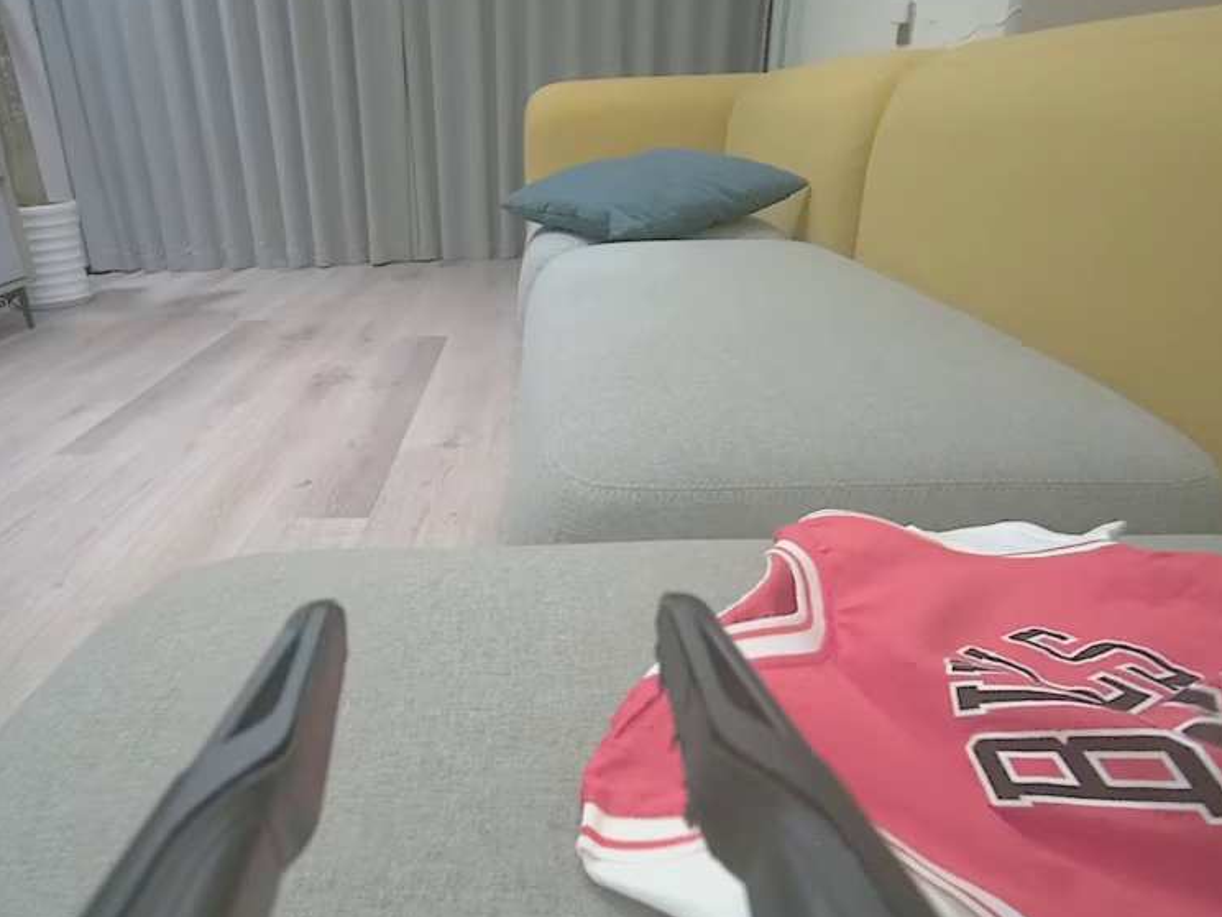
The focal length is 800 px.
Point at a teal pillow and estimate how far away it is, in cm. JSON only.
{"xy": [652, 194], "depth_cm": 155.4}
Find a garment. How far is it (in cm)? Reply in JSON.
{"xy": [1186, 766], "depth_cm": 22.9}
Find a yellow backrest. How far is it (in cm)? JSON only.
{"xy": [1214, 194], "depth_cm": 65.8}
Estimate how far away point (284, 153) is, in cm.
340.5
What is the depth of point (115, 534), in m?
1.301
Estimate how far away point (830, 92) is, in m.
1.590
